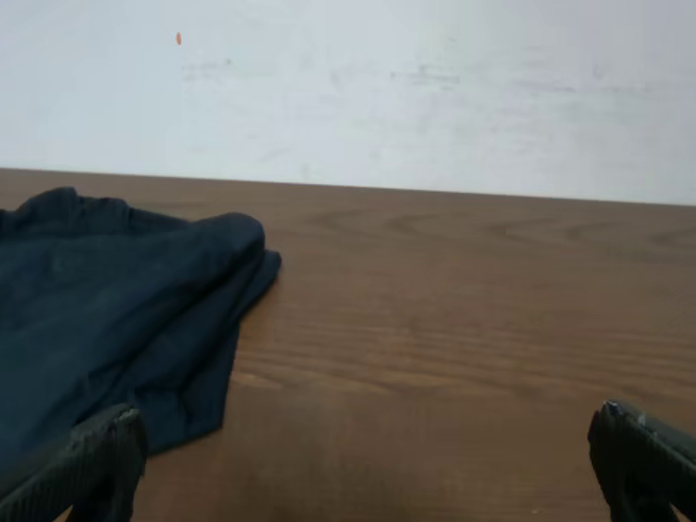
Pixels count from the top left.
Seen from the camera, the spot at (529, 267) lies further off than the spot at (585, 445) by about 17.8 cm.
From the camera, the spot at (132, 218) is more distant than the spot at (503, 466) by 15.8 cm.
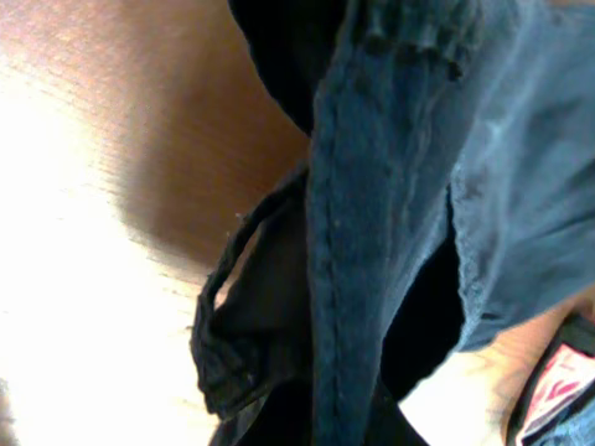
From the camera, the spot at (222, 222) is more distant than the spot at (114, 76) by 5.1 cm.
